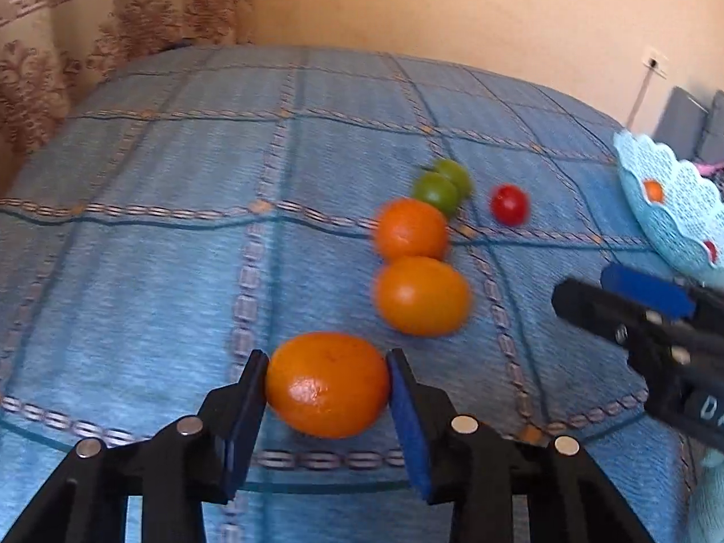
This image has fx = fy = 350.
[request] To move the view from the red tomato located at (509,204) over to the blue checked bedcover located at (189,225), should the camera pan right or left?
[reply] left
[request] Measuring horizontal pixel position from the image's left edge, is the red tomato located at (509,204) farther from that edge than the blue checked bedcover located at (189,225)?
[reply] yes
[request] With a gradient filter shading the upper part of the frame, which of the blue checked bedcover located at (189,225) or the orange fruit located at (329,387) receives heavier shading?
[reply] the blue checked bedcover
